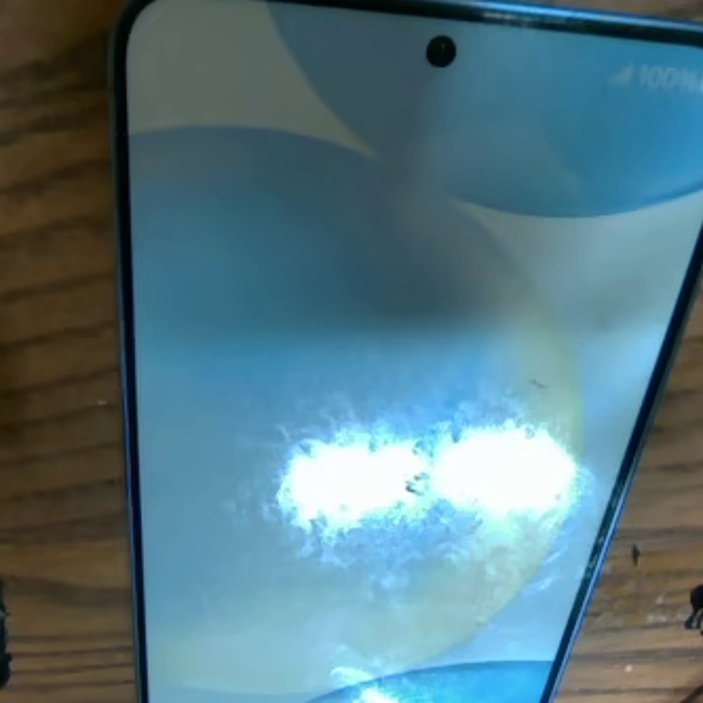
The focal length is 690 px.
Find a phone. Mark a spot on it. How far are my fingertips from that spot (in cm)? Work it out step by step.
Where the fingertips would meet: at (328, 590), depth ≈ 9.5 cm
Phone: at (425, 174), depth ≈ 8.3 cm
Forward = object depth - fingertip depth = 8.3 - 9.5 = -1.2 cm
Right of the fingertips ≈ 1.2 cm
Down from the fingertips ≈ -5.5 cm
Straight-line distance = sqrt(forward^2 + right^2 + down^2) = sqrt((-1.2)^2 + 1.2^2 + (-5.5)^2) = 5.8 cm
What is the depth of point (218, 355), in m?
0.095
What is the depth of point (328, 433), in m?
0.100
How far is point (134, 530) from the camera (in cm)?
11.0
